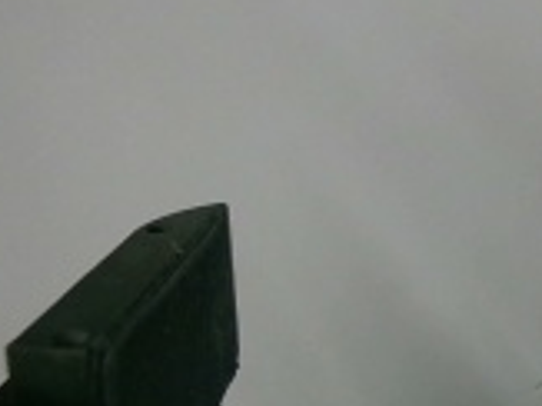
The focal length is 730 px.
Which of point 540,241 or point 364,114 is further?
point 364,114

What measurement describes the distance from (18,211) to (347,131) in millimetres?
83

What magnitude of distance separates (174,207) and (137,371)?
0.111 metres

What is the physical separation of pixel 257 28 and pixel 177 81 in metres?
0.025

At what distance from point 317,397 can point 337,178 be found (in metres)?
0.052

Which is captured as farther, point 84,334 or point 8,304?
point 8,304

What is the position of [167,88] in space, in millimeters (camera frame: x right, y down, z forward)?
(-25, -30, 200)

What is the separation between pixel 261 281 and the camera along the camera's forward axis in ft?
0.554

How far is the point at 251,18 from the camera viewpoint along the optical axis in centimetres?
20.3

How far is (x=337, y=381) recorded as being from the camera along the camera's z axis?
15.4 centimetres

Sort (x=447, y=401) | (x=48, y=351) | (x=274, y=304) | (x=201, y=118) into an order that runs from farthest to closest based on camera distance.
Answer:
(x=201, y=118)
(x=274, y=304)
(x=447, y=401)
(x=48, y=351)

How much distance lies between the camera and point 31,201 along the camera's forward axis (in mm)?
195

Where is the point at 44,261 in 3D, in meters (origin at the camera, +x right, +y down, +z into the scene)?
(-0.051, 0.014, 0.187)

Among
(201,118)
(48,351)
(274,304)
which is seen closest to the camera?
(48,351)

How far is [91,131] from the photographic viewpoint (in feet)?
0.656

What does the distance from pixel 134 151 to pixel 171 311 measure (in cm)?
11.8

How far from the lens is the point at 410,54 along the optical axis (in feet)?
0.605

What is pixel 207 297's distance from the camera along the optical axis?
0.293ft

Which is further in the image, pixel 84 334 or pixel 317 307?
pixel 317 307

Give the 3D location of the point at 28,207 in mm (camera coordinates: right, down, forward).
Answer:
(-57, 1, 195)

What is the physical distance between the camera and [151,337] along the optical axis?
7.6 cm

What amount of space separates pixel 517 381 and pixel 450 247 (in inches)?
1.30

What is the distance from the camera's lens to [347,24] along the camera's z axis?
194mm
